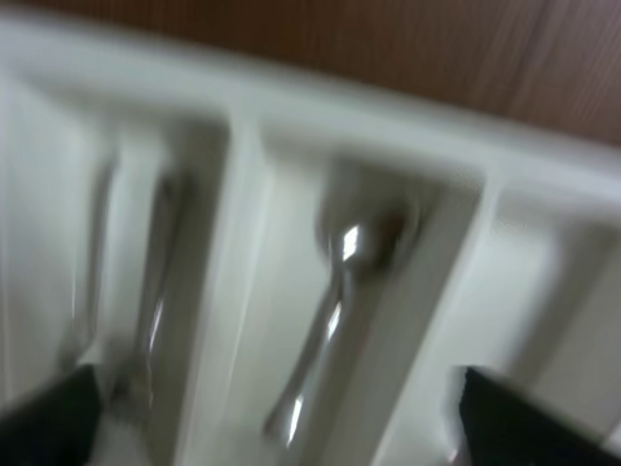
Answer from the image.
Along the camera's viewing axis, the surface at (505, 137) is 6.5 inches out.
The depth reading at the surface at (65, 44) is 6.0 inches.
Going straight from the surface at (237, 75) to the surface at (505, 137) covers 4.1 inches.
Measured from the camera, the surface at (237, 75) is 6.2 inches away.
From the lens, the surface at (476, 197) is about 6.9 inches away.
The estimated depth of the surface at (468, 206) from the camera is 7.1 inches.
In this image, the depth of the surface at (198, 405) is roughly 9.5 inches.
